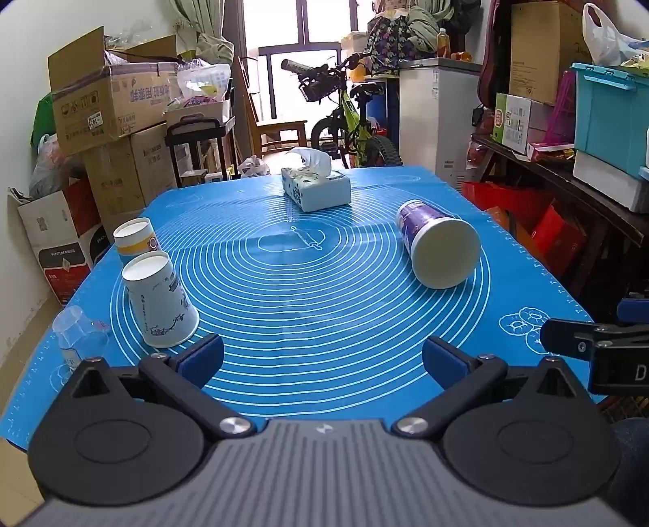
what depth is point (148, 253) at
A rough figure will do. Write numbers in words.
twenty-six centimetres
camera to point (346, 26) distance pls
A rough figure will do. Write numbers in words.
two hundred thirty-four centimetres
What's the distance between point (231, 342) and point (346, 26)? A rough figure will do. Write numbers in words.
three hundred twenty-four centimetres
